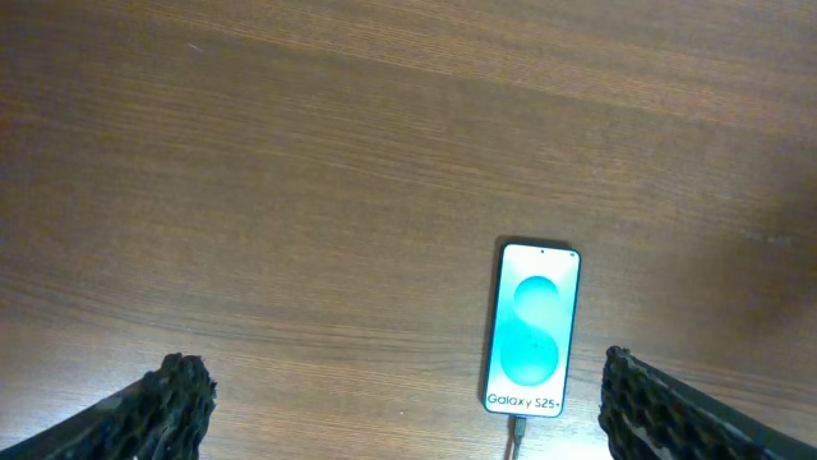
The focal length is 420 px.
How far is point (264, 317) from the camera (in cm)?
37.2
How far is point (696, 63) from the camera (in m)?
0.402
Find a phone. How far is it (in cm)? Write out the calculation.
Position in the image: (538, 268)
Opposite edges: (522, 414), (541, 244)
Span in the image = √((541 − 522)² + (414 − 244)²) = 171 px
Real span ≈ 15.9 cm
Distance = focal length × real span / span in the image = 420 × 15.9 / 171 = 39.1 cm
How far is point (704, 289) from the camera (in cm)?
40.4
